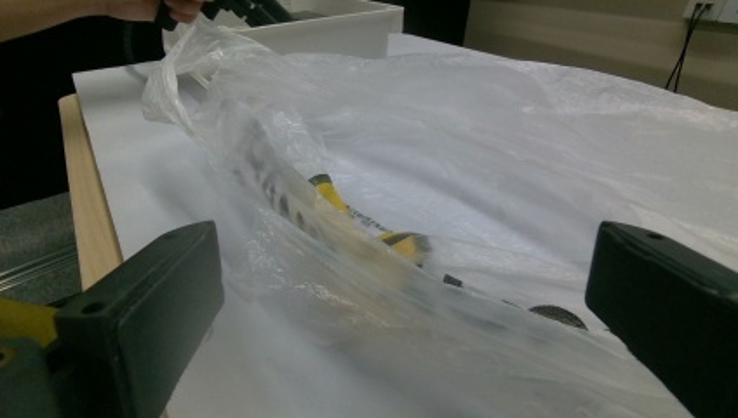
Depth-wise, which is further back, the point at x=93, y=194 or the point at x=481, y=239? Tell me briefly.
The point at x=93, y=194 is the farther one.
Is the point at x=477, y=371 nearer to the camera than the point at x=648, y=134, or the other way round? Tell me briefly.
Should be the point at x=477, y=371.
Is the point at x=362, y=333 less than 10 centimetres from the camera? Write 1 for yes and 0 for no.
0
